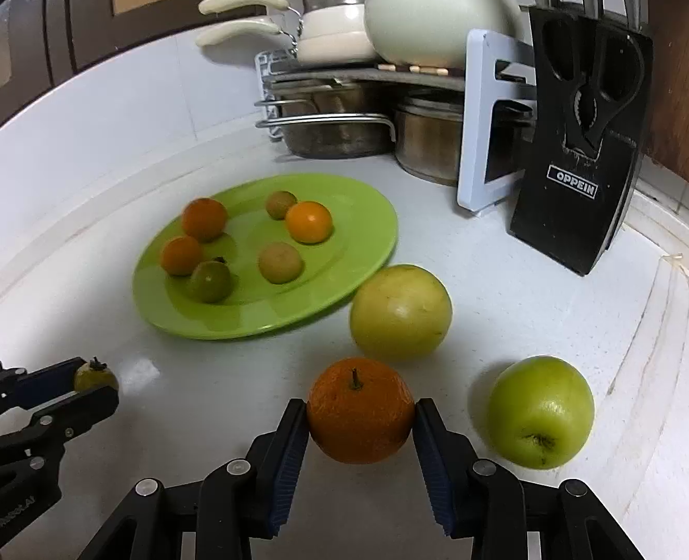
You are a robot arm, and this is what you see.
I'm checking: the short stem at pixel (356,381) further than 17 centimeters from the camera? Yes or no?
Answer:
No
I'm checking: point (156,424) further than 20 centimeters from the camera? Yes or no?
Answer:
No
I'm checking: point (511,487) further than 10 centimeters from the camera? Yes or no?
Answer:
No
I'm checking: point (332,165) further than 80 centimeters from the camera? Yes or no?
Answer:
No
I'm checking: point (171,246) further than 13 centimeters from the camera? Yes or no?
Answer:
Yes
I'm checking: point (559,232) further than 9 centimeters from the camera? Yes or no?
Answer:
Yes
